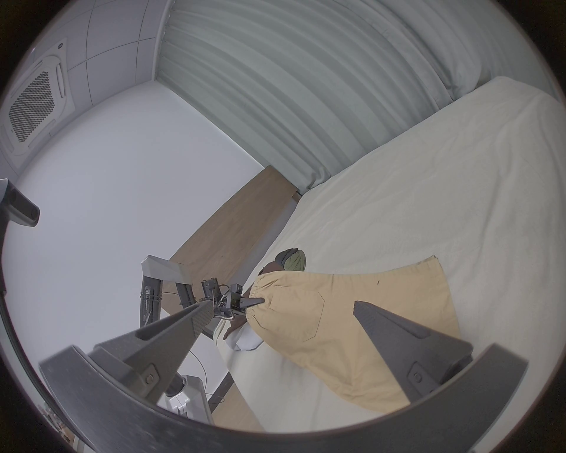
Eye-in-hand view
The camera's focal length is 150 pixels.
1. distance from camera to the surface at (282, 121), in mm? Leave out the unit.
1110
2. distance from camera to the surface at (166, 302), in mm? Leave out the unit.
745
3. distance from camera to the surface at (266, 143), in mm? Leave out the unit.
1316
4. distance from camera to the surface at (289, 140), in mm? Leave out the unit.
1229
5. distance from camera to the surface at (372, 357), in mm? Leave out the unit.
187
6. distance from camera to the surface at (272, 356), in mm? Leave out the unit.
365
